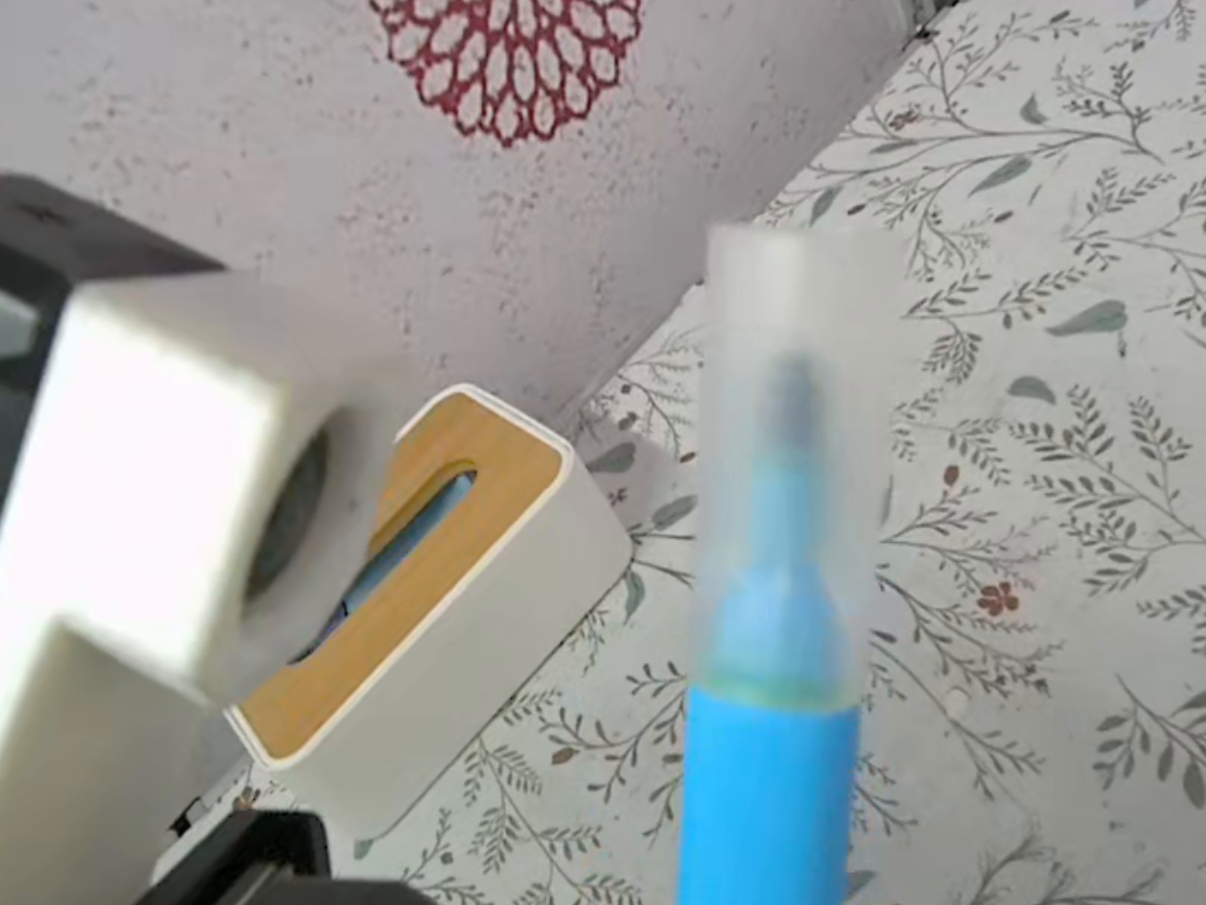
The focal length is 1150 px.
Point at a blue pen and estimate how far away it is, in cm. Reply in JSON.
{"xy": [780, 537], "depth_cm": 9.1}
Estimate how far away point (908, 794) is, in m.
0.385
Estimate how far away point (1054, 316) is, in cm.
48.4
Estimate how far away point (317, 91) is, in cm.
55.8
